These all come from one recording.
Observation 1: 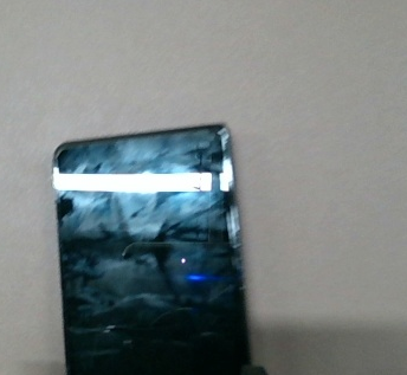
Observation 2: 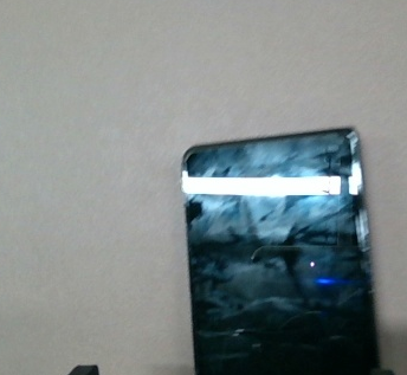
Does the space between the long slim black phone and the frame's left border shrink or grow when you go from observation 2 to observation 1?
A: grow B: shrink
B
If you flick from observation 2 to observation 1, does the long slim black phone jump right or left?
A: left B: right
A
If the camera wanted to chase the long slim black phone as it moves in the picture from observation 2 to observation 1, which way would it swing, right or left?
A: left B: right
A
